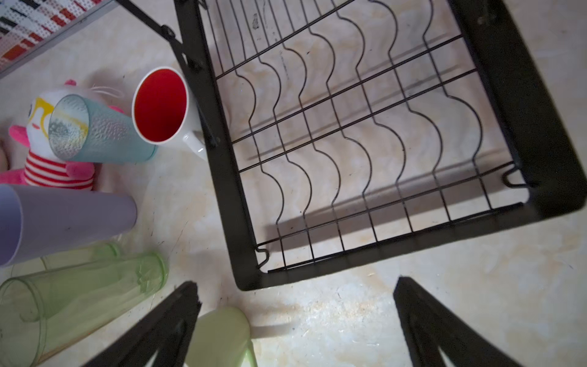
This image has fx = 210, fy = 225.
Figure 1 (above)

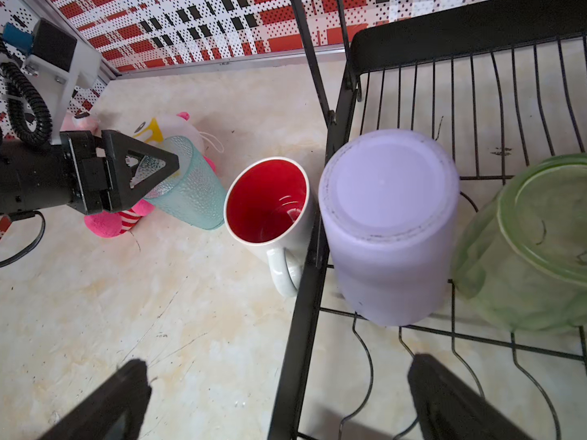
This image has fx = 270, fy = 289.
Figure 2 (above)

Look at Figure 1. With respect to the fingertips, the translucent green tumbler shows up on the left side of the frame.
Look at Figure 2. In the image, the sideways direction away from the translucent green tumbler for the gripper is left.
